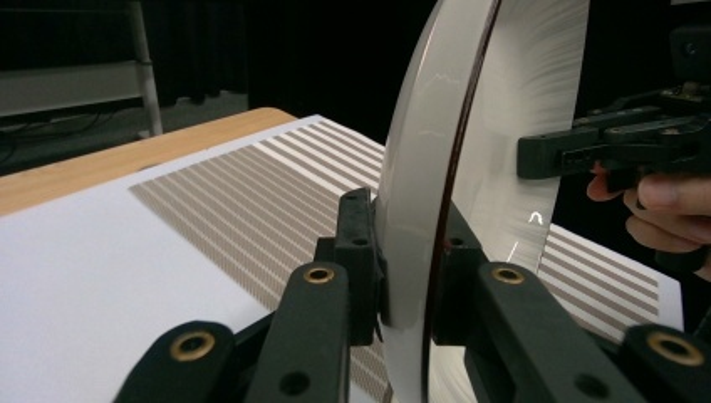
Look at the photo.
**Question:** From the plate at column 420, row 168, how far is the point at column 260, row 185?
**Answer:** 34 cm

**Question:** Let me know the depth of the plate at column 420, row 168.
**Answer:** 7 cm

**Question:** Depth of the point at column 212, row 167 from the viewer?
**Answer:** 40 cm

**Question:** Out of the point at column 644, row 188 and the point at column 151, row 274, which is closer in?
**Answer:** the point at column 644, row 188

**Question:** How much extra distance from the camera does the point at column 609, row 331 have compared with the point at column 611, row 151?
**Answer:** 11 cm

**Question:** How far from the camera would you say the point at column 554, row 173 is?
**Answer:** 20 cm

**Question:** Estimate how far the point at column 212, row 167 lies from the point at column 644, row 188 in the physical scene.
**Answer:** 38 cm

**Question:** What distance separates the point at column 260, row 185 from the camera?
**Answer:** 39 cm

